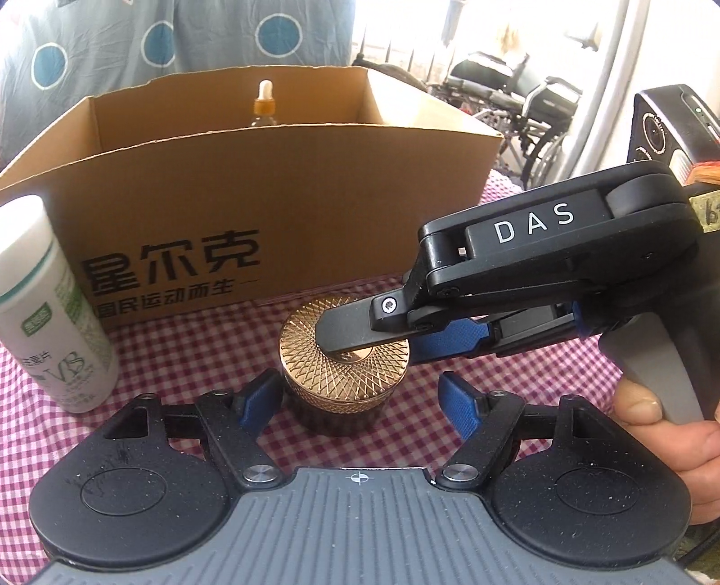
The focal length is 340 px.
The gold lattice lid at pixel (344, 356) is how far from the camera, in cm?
13.0 centimetres.

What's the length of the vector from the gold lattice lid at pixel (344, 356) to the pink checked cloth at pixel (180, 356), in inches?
3.9 inches.

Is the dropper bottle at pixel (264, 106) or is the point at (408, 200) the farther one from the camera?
The dropper bottle at pixel (264, 106).

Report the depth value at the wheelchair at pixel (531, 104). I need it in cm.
94.6 centimetres.

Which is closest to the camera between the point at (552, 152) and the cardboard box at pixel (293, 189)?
The cardboard box at pixel (293, 189).

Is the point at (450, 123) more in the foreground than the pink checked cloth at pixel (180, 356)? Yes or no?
No.

